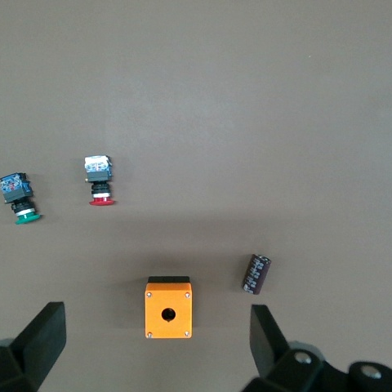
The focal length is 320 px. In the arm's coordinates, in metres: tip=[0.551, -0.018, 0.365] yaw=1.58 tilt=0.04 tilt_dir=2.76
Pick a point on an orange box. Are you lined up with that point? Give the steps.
Orange box: at (168, 307)
Going straight down, the gripper lands at: (169, 215)
Error right in the picture ≈ -0.004 m
Error up in the picture ≈ -0.136 m
Picture right, in the arm's axes = (cos(yaw), sin(yaw)) = (cos(1.58), sin(1.58)) = (-0.009, 1.000)
Picture up, in the arm's axes = (-sin(yaw), cos(yaw)) = (-1.000, -0.009)
Move = error right × picture right + error up × picture up = -0.004 × (-0.009, 1.000) + (-0.136) × (-1.000, -0.009) = (0.136, -0.003) m
Target = tip + move = (0.551, -0.018) + (0.136, -0.003) = (0.687, -0.021) m
Distance to move = √(0.136² + (-0.003)²) = 0.136 m
Lined up (within 0.02 m)? 0.136 ≥ 0.02, so no
